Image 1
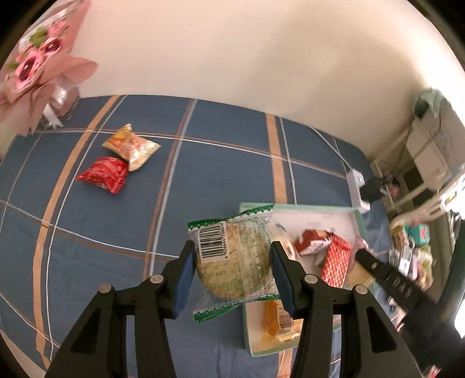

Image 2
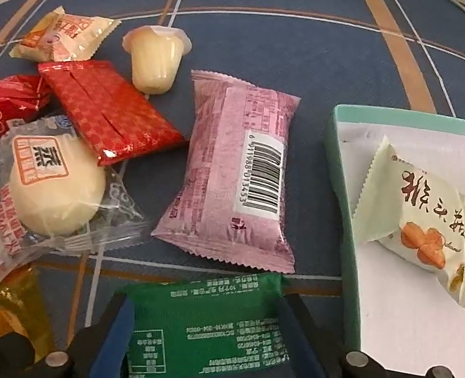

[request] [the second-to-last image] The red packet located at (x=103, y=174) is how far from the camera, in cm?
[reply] About 23.2 centimeters
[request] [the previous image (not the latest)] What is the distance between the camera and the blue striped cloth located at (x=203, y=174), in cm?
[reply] About 31.5 centimeters
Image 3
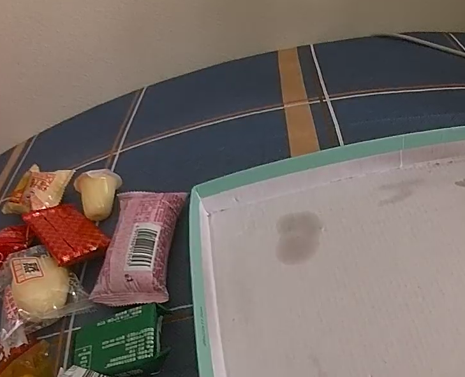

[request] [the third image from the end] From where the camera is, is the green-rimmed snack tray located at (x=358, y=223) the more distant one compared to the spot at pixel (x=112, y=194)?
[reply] Yep
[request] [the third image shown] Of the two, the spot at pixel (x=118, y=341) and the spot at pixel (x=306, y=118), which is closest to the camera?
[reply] The spot at pixel (x=118, y=341)
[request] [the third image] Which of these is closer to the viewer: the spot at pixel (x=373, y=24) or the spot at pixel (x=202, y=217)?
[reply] The spot at pixel (x=202, y=217)
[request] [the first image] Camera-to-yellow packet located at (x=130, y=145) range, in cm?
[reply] About 26.2 centimeters
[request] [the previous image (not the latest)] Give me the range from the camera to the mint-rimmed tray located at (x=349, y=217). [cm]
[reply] About 12.9 centimeters
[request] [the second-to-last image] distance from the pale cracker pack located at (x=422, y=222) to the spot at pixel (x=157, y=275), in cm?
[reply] About 13.8 centimeters
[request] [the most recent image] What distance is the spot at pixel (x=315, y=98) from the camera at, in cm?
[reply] About 41.8 centimeters
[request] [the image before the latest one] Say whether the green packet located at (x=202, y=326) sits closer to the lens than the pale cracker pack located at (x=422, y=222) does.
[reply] Yep
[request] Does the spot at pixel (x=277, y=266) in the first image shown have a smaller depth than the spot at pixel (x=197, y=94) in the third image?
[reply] Yep
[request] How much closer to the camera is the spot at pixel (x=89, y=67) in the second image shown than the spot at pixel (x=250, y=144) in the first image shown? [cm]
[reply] 17.7 centimeters
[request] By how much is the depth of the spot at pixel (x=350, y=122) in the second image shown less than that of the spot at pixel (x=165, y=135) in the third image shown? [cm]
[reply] 28.2 centimeters
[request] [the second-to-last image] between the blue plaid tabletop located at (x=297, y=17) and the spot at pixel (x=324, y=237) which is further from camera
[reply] The blue plaid tabletop located at (x=297, y=17)
